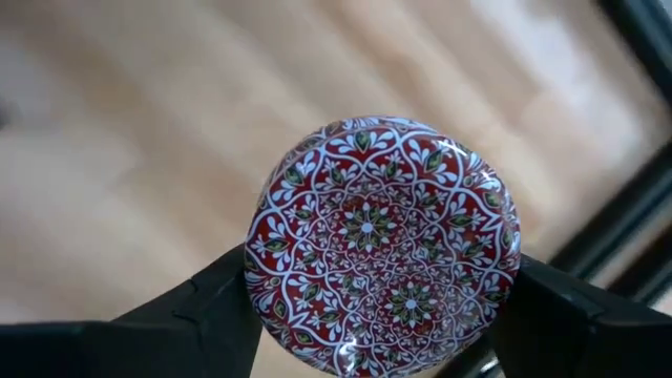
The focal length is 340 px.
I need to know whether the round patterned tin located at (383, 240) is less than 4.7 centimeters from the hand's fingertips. Yes.
